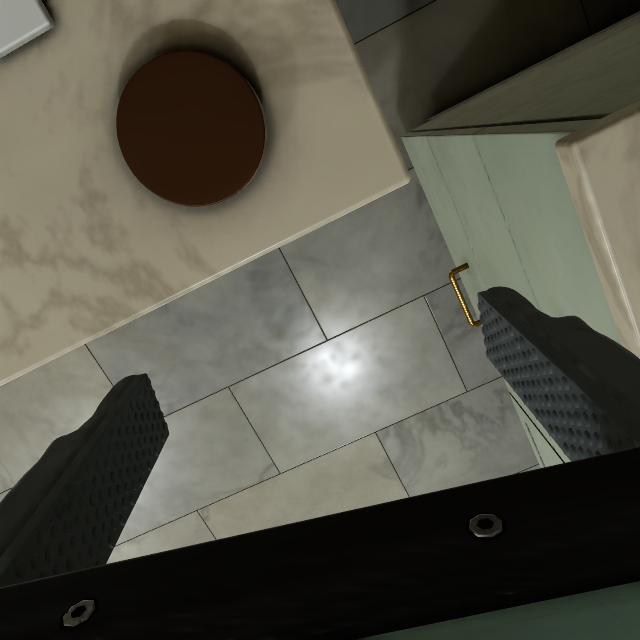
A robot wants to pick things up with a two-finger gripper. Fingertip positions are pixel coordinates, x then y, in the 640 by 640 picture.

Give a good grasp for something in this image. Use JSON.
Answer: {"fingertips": [[195, 43], [196, 212]]}

